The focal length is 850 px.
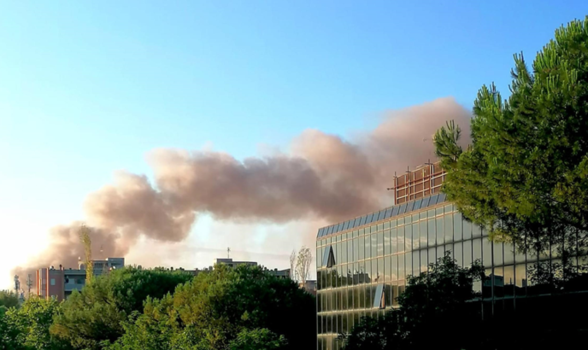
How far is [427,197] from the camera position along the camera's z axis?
5631 cm

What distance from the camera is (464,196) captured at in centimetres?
3491

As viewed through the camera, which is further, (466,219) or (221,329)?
(221,329)

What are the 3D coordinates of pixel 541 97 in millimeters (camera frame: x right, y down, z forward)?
(8877, -2798, 30641)

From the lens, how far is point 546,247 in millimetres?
36281

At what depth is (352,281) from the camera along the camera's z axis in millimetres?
65812

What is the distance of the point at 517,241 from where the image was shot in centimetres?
3484

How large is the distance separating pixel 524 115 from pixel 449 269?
531 inches

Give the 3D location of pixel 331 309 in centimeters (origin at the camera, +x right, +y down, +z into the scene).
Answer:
(310, 1096, 6969)

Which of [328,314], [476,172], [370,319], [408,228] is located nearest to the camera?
[476,172]

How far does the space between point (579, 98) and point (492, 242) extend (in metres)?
16.7

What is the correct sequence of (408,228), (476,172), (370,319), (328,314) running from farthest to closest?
(328,314) > (408,228) > (370,319) > (476,172)

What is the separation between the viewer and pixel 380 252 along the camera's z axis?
6153 cm

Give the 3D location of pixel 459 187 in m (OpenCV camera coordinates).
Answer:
(6.80, 0.52, 35.09)

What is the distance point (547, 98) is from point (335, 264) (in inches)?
1623

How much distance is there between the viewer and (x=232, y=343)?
70.8 m

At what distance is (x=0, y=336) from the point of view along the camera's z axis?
57.6 metres

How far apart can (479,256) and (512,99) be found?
57.2 feet

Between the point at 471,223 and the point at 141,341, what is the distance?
116 feet

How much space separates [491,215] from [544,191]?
3.37m

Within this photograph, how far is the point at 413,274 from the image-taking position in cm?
5612

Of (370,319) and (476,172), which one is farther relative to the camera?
(370,319)

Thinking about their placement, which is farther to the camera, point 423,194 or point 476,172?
point 423,194
